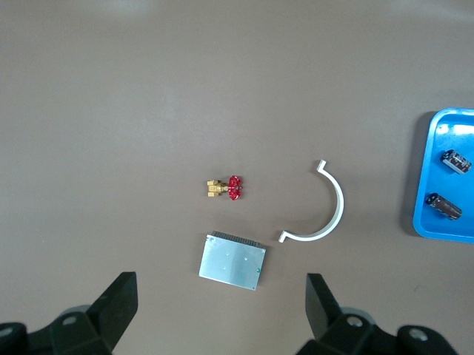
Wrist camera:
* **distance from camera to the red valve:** 601 millimeters
